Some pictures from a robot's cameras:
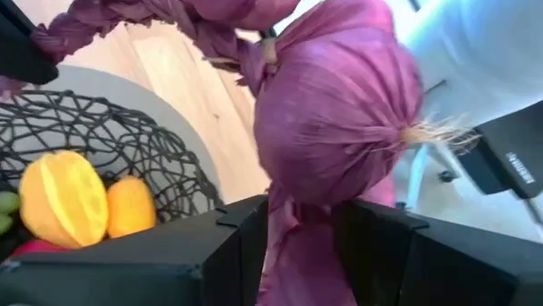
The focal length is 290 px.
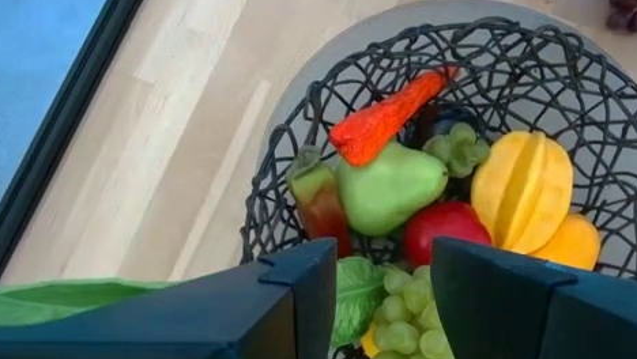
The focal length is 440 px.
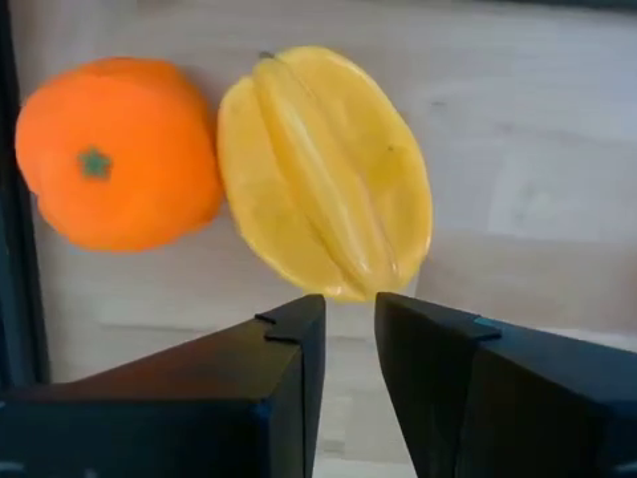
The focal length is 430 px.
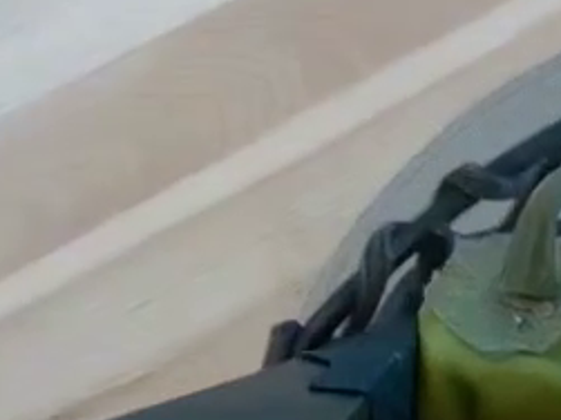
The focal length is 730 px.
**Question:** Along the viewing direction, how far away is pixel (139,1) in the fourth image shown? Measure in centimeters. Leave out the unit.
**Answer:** 25.5

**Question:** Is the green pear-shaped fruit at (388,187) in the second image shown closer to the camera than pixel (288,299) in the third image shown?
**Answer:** No.

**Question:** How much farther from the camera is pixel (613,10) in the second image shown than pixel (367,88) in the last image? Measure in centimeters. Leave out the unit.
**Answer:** 17.5

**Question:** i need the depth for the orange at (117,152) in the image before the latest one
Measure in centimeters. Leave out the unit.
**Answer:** 14.7

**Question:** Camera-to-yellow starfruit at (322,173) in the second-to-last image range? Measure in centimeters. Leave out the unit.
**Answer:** 14.4

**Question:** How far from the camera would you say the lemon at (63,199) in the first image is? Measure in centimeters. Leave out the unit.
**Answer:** 27.7

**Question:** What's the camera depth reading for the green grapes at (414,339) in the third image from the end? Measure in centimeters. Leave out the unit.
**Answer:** 26.6

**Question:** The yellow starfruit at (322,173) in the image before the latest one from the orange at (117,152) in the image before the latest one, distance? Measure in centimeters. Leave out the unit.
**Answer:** 7.2

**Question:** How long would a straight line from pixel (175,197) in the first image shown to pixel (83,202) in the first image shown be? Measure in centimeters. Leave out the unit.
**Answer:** 9.4

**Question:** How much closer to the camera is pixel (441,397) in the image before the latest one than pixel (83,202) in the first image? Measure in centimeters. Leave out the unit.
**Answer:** 21.5

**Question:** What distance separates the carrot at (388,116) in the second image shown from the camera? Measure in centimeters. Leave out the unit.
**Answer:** 32.3

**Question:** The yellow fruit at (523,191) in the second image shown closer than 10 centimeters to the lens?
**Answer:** No.

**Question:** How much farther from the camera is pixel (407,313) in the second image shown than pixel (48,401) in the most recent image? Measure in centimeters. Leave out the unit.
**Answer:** 6.1

